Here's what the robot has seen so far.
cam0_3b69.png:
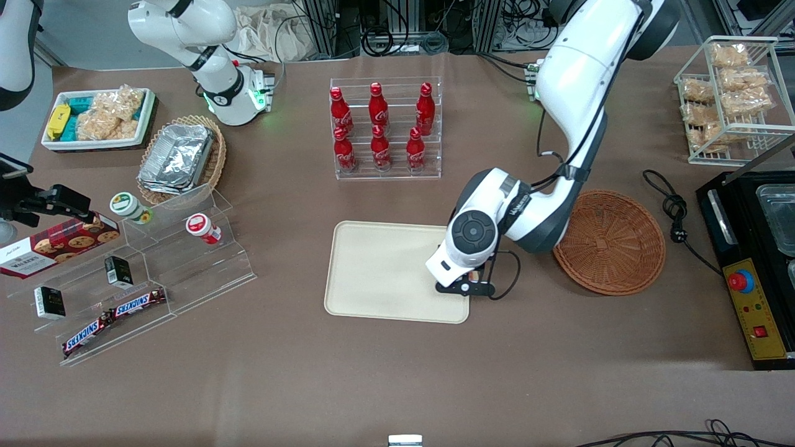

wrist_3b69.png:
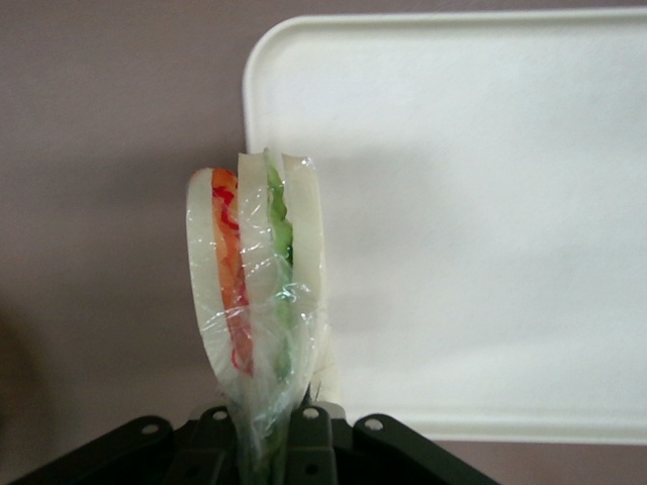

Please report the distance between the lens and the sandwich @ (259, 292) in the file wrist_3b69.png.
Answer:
The sandwich @ (259, 292) in the file wrist_3b69.png sits about 13.8 centimeters away.
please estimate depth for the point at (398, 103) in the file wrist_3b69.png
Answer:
The point at (398, 103) in the file wrist_3b69.png sits about 21.6 centimeters away.
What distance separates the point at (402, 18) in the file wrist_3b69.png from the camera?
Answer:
20.0 centimeters from the camera.
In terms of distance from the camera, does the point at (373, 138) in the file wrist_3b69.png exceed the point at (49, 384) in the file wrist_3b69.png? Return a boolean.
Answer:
False
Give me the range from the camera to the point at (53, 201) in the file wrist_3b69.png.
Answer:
Roughly 24.7 centimeters.
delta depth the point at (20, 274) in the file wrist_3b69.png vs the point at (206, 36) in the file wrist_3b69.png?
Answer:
The point at (20, 274) in the file wrist_3b69.png is 5.4 centimeters farther back.
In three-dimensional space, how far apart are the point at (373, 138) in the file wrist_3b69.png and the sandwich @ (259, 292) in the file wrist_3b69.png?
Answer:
Close to 12.5 centimeters.
